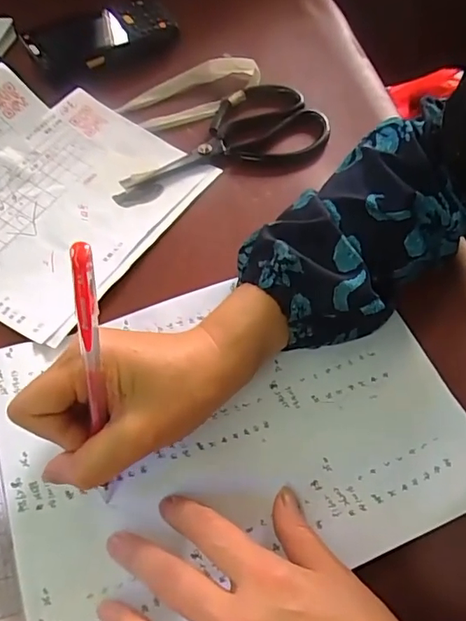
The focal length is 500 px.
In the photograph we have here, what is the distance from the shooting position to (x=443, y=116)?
329mm

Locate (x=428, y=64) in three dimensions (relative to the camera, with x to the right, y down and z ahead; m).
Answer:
(0.366, -0.457, 0.924)

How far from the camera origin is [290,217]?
13.70 inches

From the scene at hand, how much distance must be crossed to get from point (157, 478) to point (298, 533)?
93 mm

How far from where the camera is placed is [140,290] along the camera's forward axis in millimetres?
372

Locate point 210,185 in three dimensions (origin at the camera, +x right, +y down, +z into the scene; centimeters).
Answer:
(-1.8, -10.5, 42.7)

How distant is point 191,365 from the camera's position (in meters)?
0.278

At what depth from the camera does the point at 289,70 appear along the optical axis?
50.3cm

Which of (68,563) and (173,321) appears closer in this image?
(68,563)

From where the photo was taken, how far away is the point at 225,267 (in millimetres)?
384

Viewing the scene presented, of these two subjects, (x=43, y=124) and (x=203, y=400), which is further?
(x=43, y=124)

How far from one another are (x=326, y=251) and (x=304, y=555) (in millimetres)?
175

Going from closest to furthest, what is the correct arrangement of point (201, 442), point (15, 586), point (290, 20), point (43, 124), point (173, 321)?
point (15, 586), point (201, 442), point (173, 321), point (43, 124), point (290, 20)

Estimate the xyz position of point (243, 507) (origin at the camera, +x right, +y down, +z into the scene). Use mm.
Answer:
(7, 120, 302)

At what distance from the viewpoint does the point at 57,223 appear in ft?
1.330

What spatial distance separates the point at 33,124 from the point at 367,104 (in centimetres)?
31.2

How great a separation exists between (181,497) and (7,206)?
27.0 cm

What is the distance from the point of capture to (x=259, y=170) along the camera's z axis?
43.7 cm

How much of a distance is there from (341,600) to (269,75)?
0.455m

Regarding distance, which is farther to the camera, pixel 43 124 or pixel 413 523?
pixel 43 124

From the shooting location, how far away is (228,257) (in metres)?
0.390

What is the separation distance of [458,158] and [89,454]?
10.86 inches

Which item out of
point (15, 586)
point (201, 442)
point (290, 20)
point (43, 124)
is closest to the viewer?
point (15, 586)
